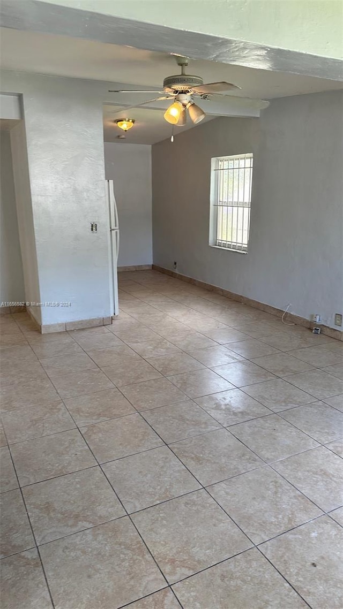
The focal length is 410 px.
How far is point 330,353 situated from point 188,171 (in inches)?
153

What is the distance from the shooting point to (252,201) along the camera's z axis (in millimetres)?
5156

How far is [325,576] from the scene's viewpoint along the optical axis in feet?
5.31

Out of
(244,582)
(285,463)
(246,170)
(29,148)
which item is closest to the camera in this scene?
(244,582)

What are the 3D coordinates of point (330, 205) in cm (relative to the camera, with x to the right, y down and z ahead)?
(159, -99, 408)

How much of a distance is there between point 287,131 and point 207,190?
1.72m

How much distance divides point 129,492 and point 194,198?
5.08 m

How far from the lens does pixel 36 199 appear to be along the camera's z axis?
403cm

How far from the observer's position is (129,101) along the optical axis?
4.12 metres

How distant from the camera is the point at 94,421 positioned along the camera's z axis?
8.91ft

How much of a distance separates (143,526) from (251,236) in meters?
4.04

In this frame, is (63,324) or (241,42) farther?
(63,324)

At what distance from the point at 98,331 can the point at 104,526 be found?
2.78 metres

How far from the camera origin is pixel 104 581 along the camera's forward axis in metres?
1.59

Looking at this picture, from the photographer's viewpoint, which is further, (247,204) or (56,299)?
(247,204)

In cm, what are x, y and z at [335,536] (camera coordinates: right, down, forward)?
(72, 103, 181)

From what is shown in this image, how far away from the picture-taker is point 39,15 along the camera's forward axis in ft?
4.45

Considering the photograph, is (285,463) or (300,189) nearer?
(285,463)

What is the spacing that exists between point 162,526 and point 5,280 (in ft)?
13.1

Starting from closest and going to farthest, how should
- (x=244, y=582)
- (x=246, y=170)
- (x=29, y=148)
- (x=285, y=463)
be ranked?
(x=244, y=582), (x=285, y=463), (x=29, y=148), (x=246, y=170)

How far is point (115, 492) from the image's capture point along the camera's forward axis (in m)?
2.07

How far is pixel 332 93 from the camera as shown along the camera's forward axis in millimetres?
3896

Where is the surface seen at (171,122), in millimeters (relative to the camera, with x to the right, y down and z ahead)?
(2, -1549, 3482)
